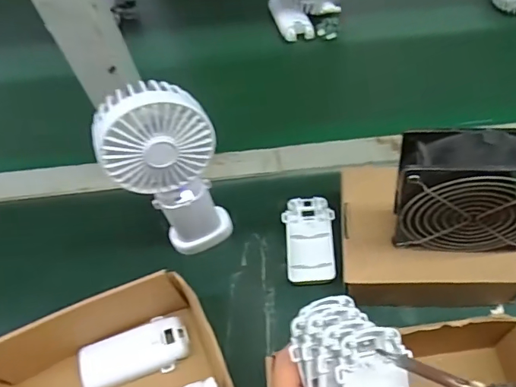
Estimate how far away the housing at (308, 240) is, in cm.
48.9
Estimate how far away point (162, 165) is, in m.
0.397
